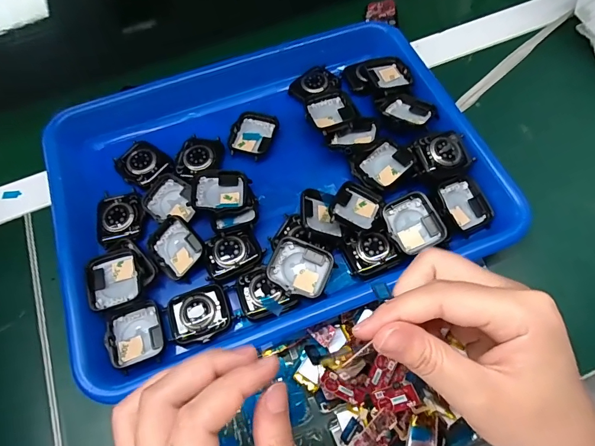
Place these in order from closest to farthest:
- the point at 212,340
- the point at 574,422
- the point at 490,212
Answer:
the point at 574,422 → the point at 212,340 → the point at 490,212

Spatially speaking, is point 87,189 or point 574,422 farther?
point 87,189

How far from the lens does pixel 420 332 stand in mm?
178

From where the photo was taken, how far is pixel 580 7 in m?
0.376

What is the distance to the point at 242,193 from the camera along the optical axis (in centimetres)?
31.1

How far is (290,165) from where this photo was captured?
33.2cm

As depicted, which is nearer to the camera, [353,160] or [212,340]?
[212,340]

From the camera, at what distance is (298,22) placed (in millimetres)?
1145

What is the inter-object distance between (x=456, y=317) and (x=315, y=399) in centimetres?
12.8

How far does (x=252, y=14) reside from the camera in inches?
44.54

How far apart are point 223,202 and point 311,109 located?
11.2 centimetres

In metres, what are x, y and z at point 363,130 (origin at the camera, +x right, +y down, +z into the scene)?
(0.055, -0.078, 0.329)

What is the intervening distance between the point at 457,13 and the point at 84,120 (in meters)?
0.955

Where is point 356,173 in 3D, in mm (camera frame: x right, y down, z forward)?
(48, -40, 317)

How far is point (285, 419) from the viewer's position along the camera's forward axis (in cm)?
17.5

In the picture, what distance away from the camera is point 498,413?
167 mm

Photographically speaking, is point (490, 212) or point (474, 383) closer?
point (474, 383)

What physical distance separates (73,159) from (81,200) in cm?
4.0

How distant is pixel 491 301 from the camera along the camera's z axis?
0.172 metres

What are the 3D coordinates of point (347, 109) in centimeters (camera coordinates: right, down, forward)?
(4.3, -9.7, 33.4)

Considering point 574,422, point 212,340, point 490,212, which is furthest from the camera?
point 490,212

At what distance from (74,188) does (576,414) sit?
13.70 inches

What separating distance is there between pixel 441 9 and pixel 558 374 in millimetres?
1042
